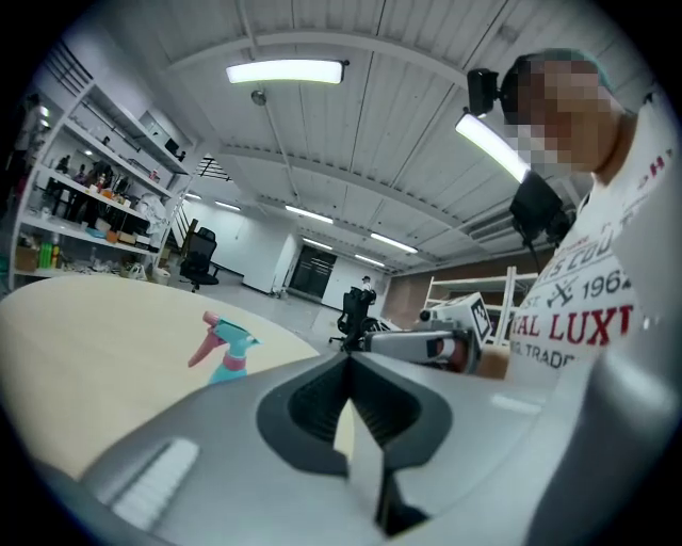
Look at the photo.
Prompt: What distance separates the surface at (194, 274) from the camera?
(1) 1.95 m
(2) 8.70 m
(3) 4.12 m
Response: 1

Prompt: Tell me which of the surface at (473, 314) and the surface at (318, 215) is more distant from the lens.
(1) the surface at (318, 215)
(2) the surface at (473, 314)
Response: 1

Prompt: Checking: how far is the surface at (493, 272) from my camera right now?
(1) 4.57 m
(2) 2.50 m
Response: 2

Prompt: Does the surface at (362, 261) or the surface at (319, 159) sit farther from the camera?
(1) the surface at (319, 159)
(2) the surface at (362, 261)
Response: 2

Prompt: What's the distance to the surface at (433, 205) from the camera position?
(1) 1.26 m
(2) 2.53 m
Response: 2

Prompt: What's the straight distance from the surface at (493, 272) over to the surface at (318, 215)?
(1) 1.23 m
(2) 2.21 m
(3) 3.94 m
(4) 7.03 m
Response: 3

